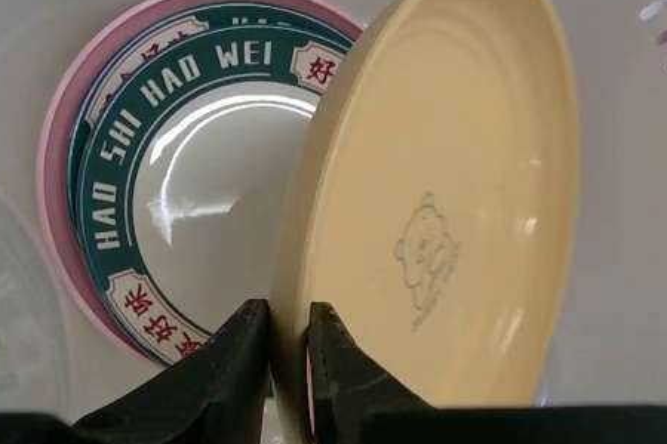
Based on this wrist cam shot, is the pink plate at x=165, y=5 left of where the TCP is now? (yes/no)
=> Yes.
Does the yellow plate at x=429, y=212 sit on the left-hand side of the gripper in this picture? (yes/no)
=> No.
